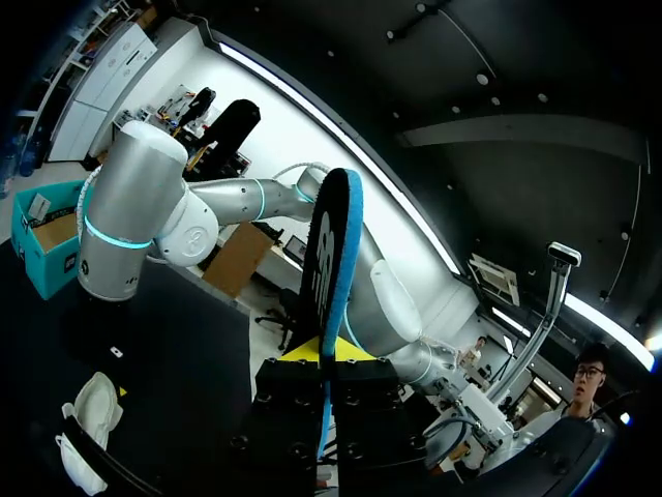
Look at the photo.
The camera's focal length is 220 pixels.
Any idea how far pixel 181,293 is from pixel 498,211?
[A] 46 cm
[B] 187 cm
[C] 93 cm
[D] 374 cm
D
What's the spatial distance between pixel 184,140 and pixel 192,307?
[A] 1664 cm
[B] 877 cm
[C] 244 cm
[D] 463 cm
C
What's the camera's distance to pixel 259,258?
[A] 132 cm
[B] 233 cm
B
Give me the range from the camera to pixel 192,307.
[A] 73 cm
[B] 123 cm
A
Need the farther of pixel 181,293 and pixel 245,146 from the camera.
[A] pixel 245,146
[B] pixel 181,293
A
